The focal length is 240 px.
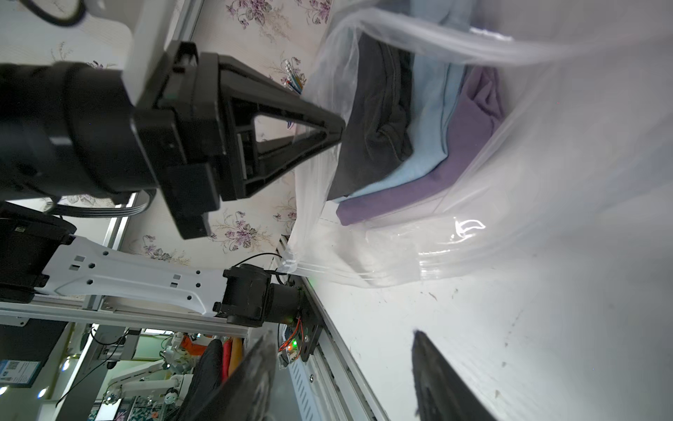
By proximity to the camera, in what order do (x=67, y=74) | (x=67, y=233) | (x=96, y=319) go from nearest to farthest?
(x=67, y=74)
(x=67, y=233)
(x=96, y=319)

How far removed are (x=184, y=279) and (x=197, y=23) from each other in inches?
22.61

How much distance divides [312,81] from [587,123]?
7.25 inches

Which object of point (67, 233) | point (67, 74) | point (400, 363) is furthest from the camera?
point (67, 233)

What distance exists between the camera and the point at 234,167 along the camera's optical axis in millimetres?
129

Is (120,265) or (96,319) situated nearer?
(120,265)

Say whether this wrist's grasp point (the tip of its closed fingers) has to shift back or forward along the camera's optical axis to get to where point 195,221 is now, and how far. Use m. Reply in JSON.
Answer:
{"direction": "forward", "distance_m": 0.024}

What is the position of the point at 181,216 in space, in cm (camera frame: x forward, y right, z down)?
(11.5, -7.7, 0.3)

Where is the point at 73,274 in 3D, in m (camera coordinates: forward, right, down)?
(0.279, -0.314, 0.072)

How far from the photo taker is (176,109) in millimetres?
96

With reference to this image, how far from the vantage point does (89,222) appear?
0.554 m

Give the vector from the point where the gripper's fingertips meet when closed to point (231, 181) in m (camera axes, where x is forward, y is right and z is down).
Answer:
(0.037, -0.061, -0.065)

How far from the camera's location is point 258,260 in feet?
2.401

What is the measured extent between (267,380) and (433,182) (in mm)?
207

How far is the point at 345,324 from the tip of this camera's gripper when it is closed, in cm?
24.3

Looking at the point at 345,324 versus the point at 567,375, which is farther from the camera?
the point at 345,324

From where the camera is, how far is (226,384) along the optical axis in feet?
0.225

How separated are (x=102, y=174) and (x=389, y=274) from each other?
252mm

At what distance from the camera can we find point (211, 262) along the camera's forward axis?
2.235 ft

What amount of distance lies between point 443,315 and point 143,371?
1.277 meters

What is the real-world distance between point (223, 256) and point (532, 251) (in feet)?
2.344

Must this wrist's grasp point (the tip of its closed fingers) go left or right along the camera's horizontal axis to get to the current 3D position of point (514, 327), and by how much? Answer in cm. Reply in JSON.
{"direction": "right", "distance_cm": 11.8}

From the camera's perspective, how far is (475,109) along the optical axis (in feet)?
0.617

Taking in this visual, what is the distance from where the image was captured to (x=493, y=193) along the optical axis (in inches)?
7.72

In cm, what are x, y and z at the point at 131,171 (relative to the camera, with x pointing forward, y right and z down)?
(11.5, -10.1, -1.7)

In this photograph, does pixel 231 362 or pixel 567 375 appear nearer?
pixel 567 375

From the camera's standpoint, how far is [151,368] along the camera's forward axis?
0.959 metres
